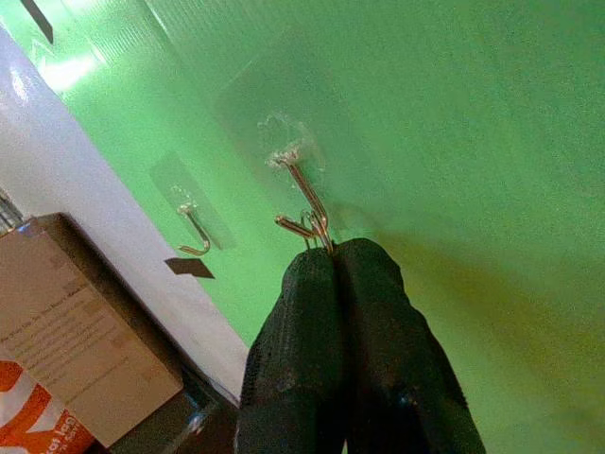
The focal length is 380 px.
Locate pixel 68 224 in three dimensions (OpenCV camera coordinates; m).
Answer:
(-0.404, 0.004, 0.666)

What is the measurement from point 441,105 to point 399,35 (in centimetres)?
1.4

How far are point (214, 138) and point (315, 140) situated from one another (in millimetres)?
49

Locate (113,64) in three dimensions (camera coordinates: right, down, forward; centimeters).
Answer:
(-7.6, -6.4, 15.5)

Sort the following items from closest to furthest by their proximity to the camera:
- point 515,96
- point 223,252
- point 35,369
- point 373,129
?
point 515,96
point 373,129
point 223,252
point 35,369

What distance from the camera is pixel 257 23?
3.36 inches

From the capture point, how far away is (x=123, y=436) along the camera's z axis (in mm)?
657

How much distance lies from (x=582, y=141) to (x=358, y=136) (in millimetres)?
41

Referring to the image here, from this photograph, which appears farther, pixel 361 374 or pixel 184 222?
pixel 184 222

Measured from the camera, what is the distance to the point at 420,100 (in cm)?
7.1

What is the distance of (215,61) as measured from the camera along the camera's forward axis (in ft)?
0.342

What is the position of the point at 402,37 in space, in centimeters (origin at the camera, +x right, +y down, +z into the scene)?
(1.8, -3.2, 6.6)

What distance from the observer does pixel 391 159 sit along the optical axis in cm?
8.3

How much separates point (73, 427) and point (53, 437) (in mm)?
29

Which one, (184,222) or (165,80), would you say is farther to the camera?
(184,222)

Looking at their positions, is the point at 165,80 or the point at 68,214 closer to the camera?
the point at 165,80

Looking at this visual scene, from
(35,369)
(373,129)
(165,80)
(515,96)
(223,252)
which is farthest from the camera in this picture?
(35,369)

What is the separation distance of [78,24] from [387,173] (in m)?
0.145

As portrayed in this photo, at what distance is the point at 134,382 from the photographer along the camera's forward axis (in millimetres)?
647

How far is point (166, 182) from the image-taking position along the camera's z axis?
19.1 cm

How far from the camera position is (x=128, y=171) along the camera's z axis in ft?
0.754

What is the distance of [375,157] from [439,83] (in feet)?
0.074

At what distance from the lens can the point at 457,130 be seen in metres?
0.070
